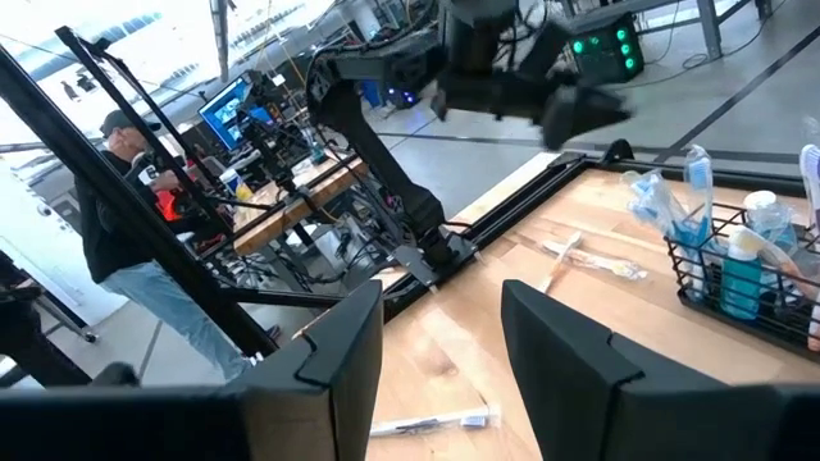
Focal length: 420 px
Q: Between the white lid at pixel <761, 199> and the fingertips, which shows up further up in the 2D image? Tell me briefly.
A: The white lid at pixel <761, 199> is further up in the 2D image.
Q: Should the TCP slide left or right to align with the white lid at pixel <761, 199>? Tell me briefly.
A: Right for the white lid at pixel <761, 199>.
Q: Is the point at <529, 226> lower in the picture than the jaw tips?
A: No.
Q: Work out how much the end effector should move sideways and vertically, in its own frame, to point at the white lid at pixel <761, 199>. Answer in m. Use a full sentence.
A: It's 0.309 m to the right and 0.052 m down in the gripper's frame.
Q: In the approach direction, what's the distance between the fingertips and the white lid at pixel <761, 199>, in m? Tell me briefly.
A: 0.263 m in the pointing direction.
